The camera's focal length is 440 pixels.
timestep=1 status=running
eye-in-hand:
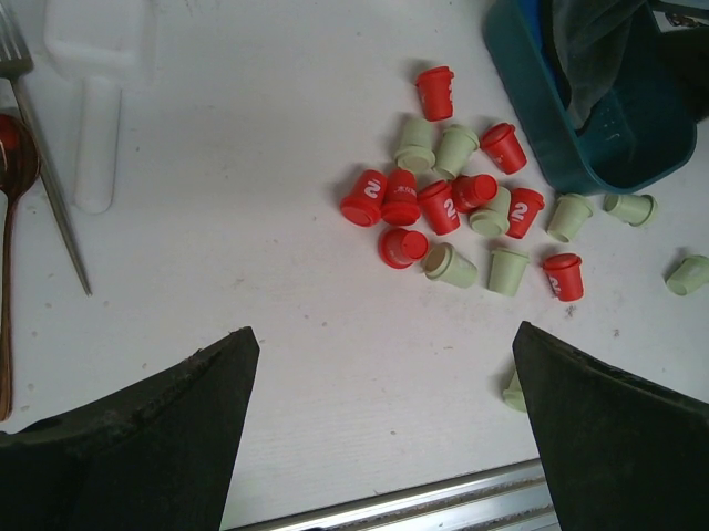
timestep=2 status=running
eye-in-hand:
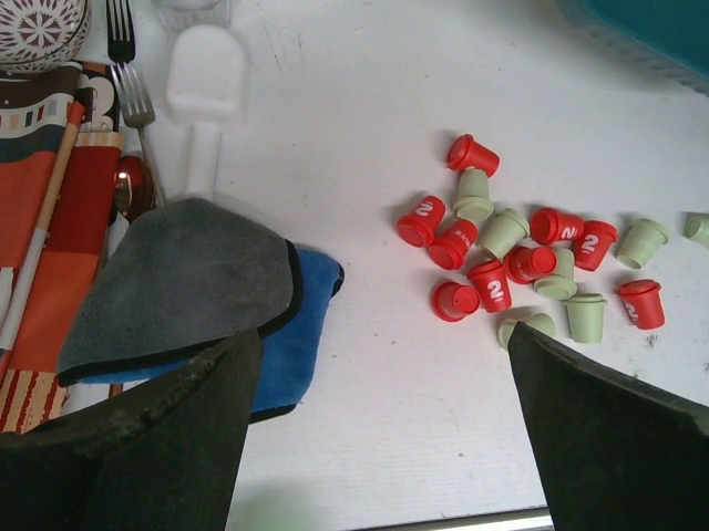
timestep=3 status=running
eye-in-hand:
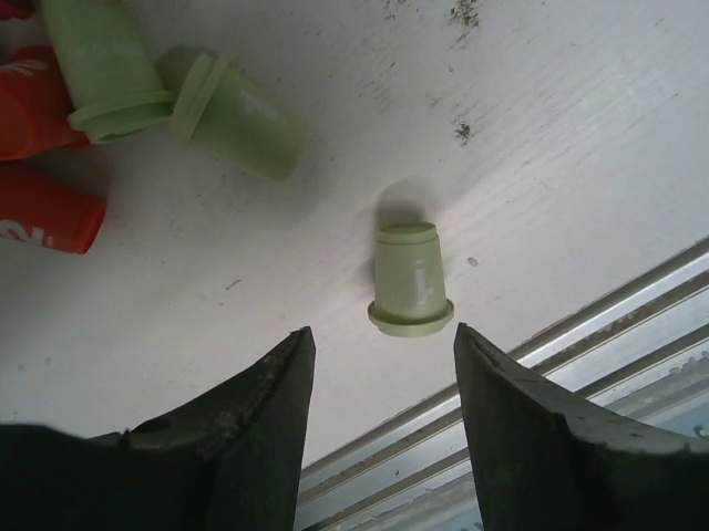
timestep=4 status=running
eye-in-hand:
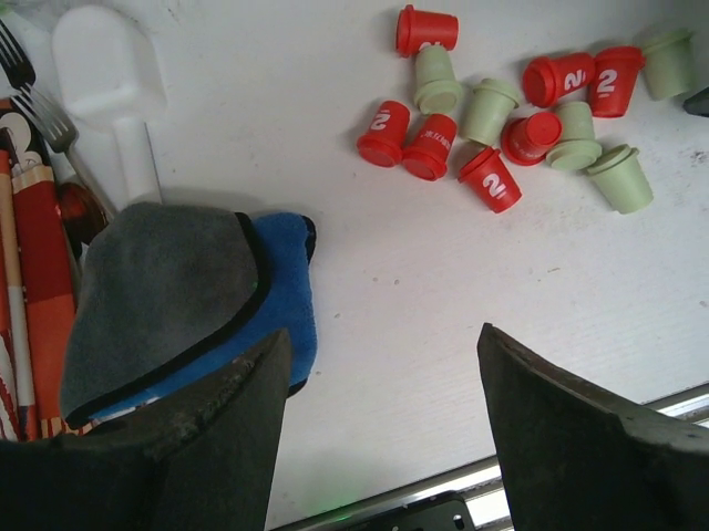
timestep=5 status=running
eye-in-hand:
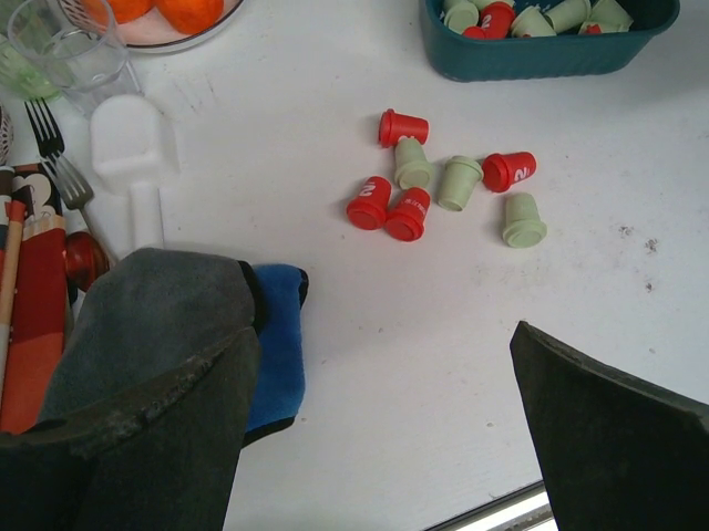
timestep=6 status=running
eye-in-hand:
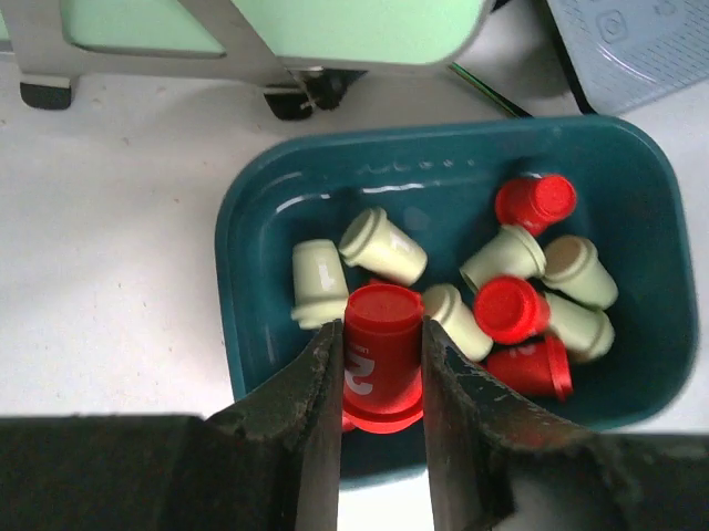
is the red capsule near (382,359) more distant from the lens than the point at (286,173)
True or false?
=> false
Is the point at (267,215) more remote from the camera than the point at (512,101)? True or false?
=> false
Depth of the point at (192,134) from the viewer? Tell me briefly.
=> The depth is 253 millimeters.
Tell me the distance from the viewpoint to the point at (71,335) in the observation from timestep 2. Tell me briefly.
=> The depth is 300 millimeters.
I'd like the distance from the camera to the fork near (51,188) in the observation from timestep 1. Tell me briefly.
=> 318 millimeters or so.
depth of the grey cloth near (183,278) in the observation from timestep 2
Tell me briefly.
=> I'd say 335 millimeters.
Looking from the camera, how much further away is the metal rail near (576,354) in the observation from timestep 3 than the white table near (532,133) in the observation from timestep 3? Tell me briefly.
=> Estimated 52 millimeters.
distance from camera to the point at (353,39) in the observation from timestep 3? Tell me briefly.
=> 156 millimeters.
